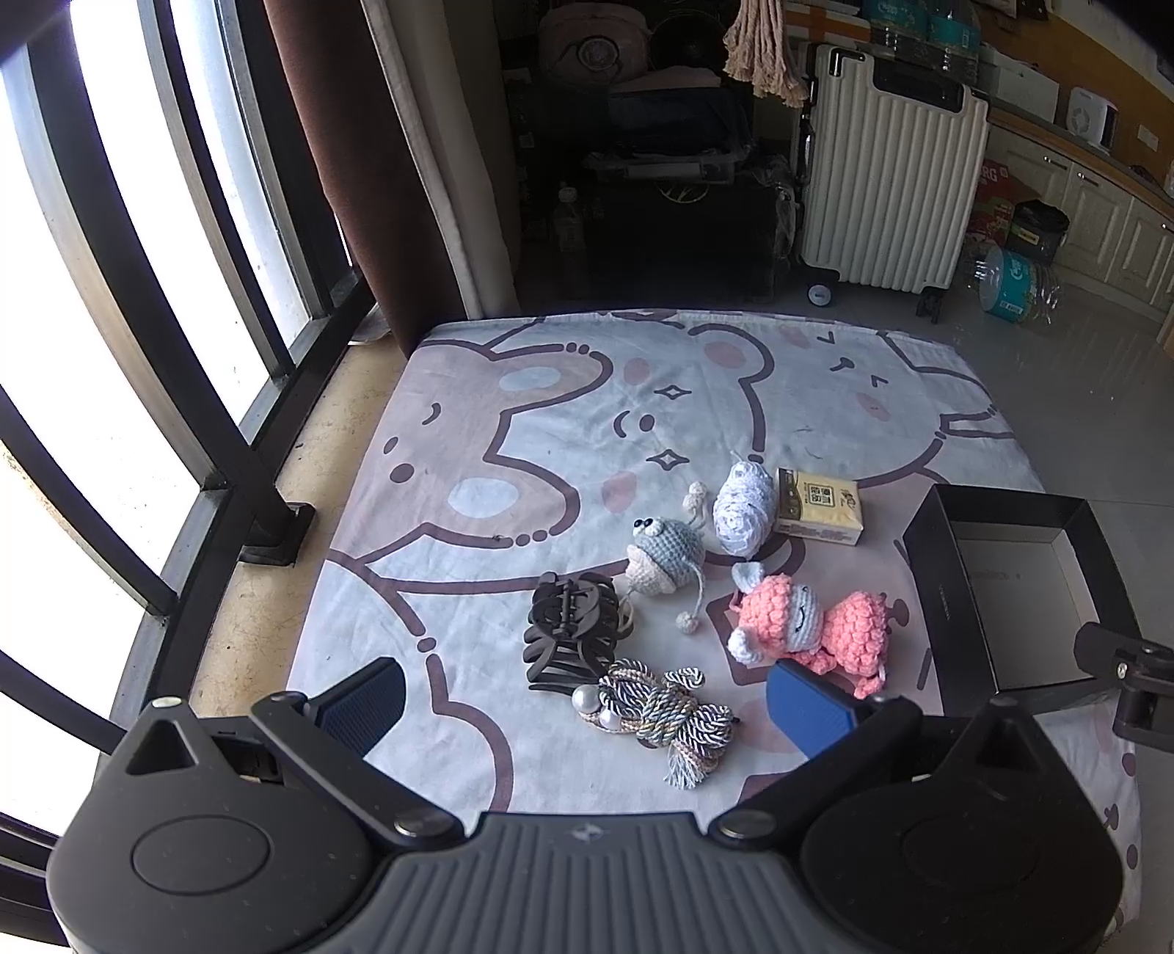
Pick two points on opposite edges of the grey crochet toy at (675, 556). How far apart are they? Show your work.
True size ~ 5.4 cm
Edges: (627, 556), (703, 557)
Apparent size = sqrt((703 - 627)**2 + (557 - 556)**2) = 76 px
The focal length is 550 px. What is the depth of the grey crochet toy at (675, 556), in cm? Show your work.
Distance from the camera = focal length * true size / apparent size = 550 * 5.4 / 76 = 39.1 cm
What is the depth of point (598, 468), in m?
0.484
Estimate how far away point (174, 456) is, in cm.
40.6
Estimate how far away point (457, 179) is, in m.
0.482
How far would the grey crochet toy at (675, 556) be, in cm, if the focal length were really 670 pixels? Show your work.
Distance from the camera = focal length * true size / apparent size = 670 * 5.4 / 76 = 47.6 cm
